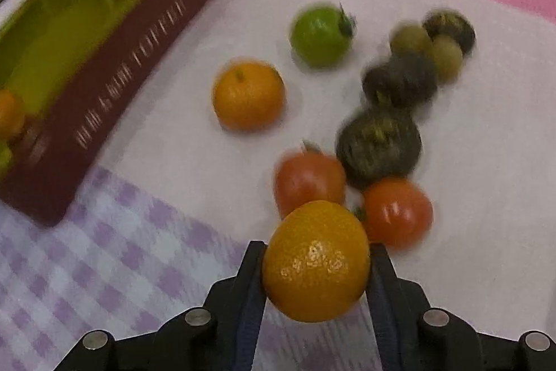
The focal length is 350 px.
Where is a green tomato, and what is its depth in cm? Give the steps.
Position in the image: (320, 30)
Endpoints: (298, 14), (345, 54)
Span in pixels = √((345 − 298)² + (54 − 14)²) = 62 px
Physical span ≈ 3.5 cm
Distance from the camera = focal length × physical span / span in pixels = 350 × 3.5 / 62 = 19.8 cm
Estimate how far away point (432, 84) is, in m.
0.167
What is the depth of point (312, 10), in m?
0.185
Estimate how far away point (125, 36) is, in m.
0.177
